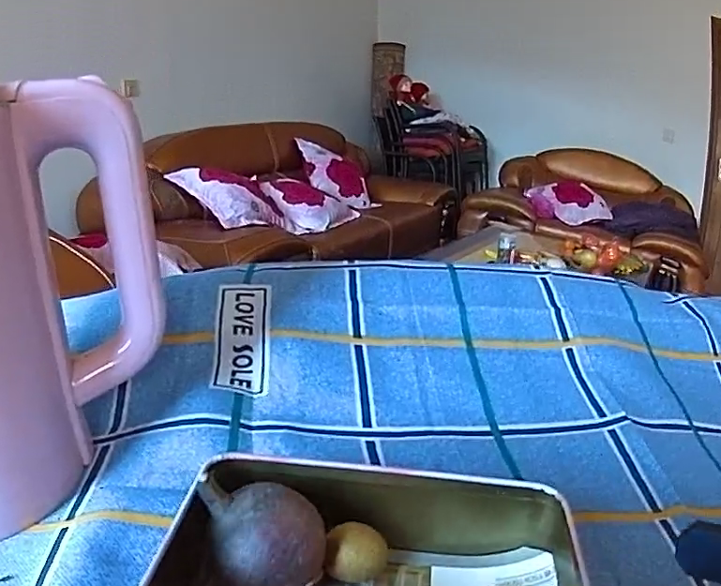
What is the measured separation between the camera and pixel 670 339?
42.6 centimetres

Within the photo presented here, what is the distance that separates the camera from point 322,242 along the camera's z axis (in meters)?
2.402

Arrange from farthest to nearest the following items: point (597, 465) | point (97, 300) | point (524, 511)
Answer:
1. point (97, 300)
2. point (597, 465)
3. point (524, 511)

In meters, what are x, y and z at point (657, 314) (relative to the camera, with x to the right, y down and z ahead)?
(0.252, 0.003, 0.442)

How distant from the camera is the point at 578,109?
3.928m

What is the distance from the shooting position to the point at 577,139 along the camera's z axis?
3.987m

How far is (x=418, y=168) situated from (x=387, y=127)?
0.382 metres

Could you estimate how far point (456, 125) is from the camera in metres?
3.973

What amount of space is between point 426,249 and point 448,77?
1.901 meters

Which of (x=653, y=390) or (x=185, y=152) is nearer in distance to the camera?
(x=653, y=390)

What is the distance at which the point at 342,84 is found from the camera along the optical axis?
4.068 metres

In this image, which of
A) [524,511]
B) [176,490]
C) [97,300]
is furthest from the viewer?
[97,300]

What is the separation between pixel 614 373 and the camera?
0.381 meters

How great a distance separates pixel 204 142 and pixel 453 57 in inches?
95.85

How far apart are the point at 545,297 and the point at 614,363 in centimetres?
7.6

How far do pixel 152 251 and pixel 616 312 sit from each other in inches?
13.79

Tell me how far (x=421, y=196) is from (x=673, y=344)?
315.3 centimetres

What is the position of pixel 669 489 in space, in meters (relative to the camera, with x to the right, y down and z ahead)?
(0.183, 0.097, 0.282)

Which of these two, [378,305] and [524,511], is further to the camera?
[378,305]

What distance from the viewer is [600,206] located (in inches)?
130.00

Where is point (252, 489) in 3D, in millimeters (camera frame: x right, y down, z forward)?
(-40, 74, 203)

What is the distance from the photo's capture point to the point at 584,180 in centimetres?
362.6
